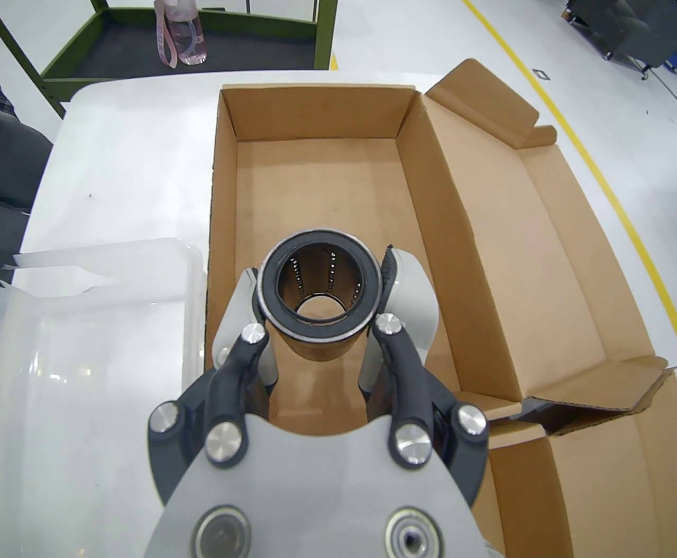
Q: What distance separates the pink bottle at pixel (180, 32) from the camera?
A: 57.9 centimeters
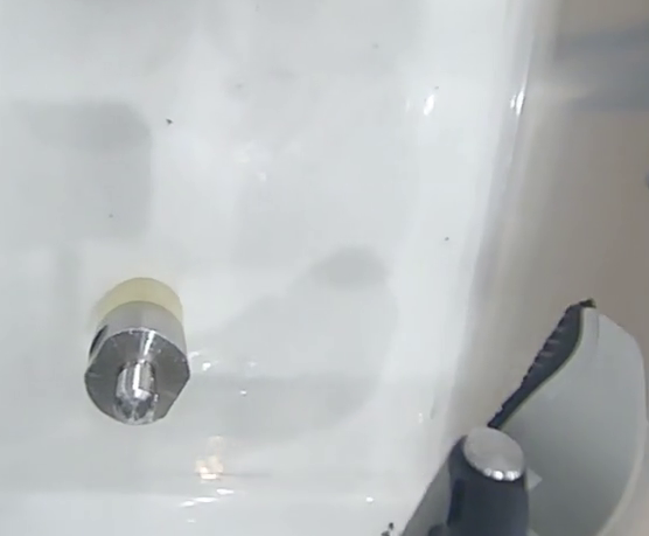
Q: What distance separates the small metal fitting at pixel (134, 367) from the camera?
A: 12.1 centimeters
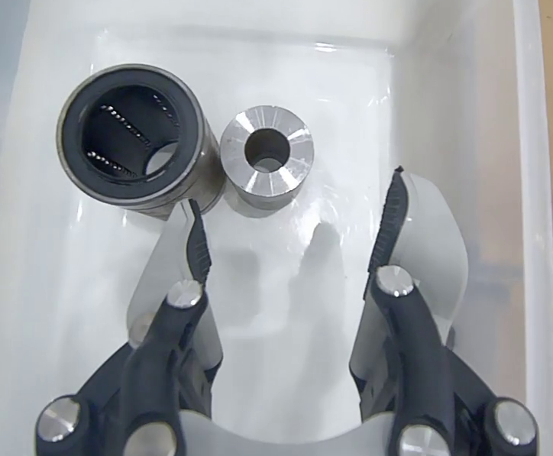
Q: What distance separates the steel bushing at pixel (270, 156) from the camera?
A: 16.9 centimeters
